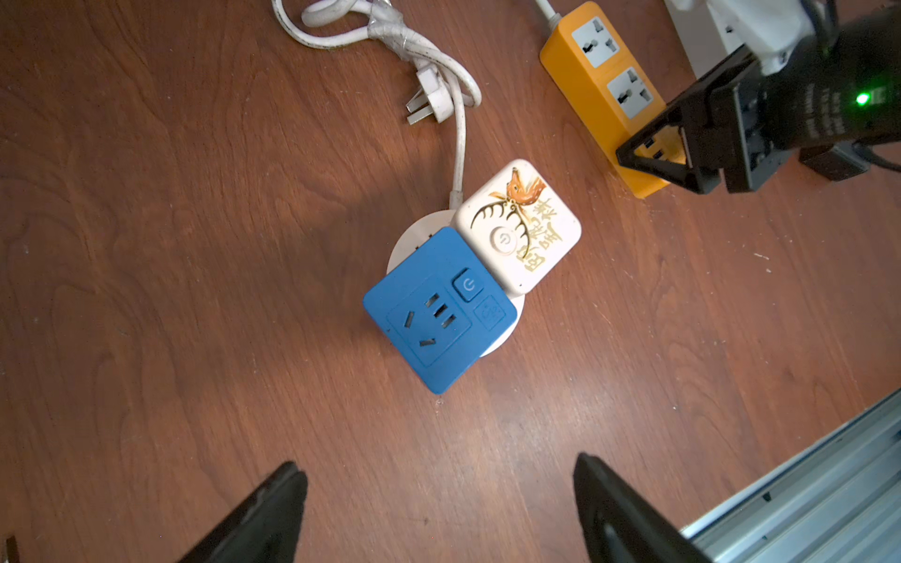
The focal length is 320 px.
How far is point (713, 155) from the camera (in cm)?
20.4
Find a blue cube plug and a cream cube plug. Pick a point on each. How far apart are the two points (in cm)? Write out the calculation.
Blue cube plug: pixel (439, 312), depth ≈ 15.8 cm
Cream cube plug: pixel (519, 226), depth ≈ 16.9 cm
Gap across the image ≈ 6.0 cm
Depth gap = 16.9 − 15.8 = 1.1 cm
Distance = √(gap across the image² + depth gap²) = √(6.0² + 1.1²) = 6.1 cm
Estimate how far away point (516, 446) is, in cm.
24.5
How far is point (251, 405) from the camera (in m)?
0.212
